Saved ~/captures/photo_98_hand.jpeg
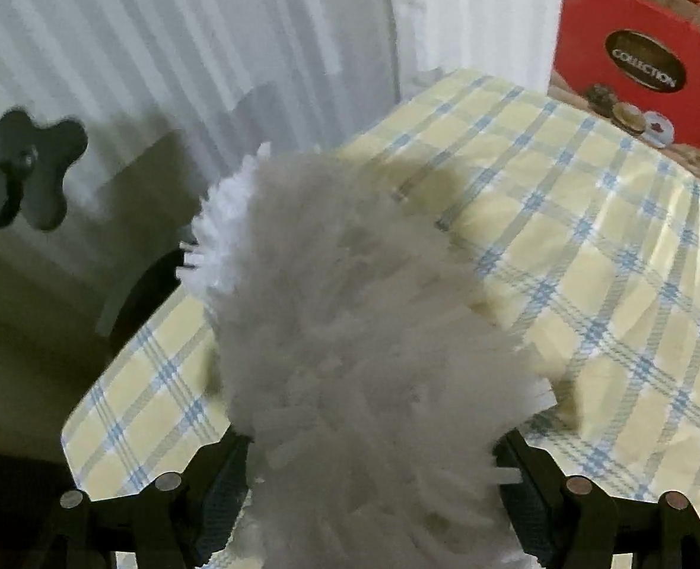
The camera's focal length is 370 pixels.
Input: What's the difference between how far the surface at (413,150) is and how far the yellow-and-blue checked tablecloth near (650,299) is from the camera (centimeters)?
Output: 7.4
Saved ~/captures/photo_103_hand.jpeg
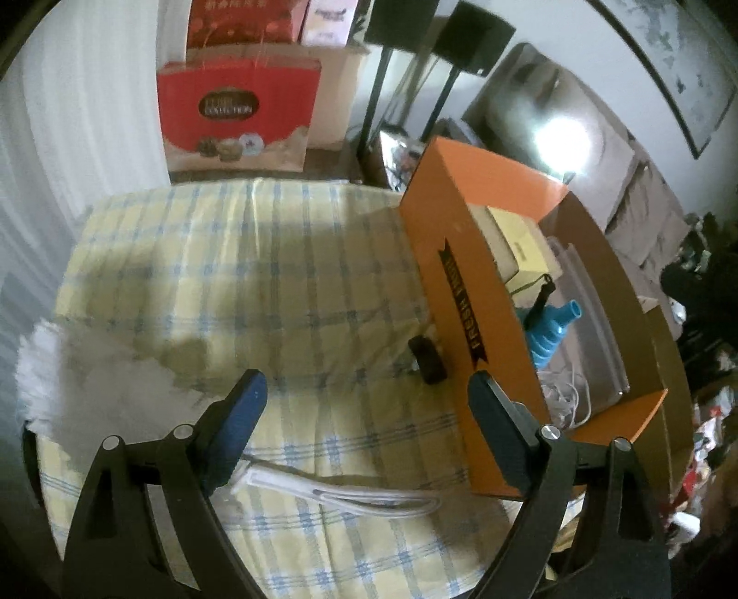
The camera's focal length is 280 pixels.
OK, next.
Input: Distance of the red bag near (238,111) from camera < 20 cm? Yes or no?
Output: no
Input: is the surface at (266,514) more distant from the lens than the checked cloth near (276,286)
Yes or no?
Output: no
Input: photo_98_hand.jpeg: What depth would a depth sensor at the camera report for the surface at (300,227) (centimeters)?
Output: 12.9
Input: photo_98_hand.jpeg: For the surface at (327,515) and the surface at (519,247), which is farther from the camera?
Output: surface at (519,247)
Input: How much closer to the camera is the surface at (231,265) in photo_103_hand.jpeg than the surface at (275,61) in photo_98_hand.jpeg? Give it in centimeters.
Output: 8.3
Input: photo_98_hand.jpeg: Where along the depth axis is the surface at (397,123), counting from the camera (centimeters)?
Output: 21.8
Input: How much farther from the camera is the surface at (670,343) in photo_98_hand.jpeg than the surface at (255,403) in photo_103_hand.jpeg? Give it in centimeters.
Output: 2.1
